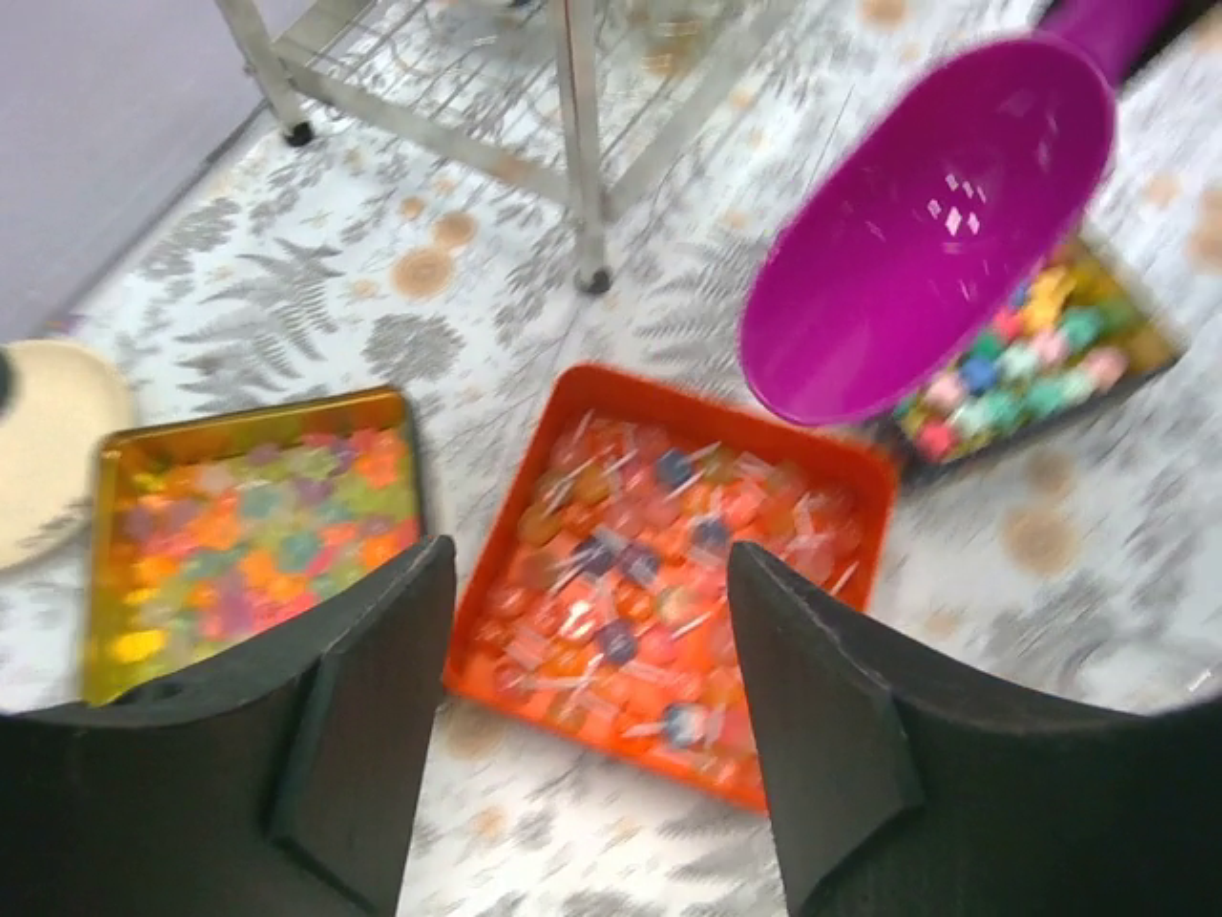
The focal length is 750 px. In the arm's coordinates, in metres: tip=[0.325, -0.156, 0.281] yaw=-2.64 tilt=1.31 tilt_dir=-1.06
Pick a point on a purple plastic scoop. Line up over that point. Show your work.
Purple plastic scoop: pixel (927, 228)
Spot straight below the gripper: (614, 711)
Error right in the image ≈ 0.095 m
Error up in the image ≈ 0.107 m
Image right, in the arm's axes = (cos(yaw), sin(yaw)) = (cos(-2.64), sin(-2.64)) = (-0.877, -0.481)
Image up, in the arm's axes = (-sin(yaw), cos(yaw)) = (0.481, -0.877)
Move = error right × image right + error up × image up = 0.095 × (-0.877, -0.481) + 0.107 × (0.481, -0.877) = (-0.032, -0.140) m
New position = tip + move = (0.325, -0.156) + (-0.032, -0.140) = (0.293, -0.296) m
Length of the move = √((-0.032)² + (-0.140)²) = 0.144 m
Already lined up (within 0.02 m)? 0.144 ≥ 0.02, so no
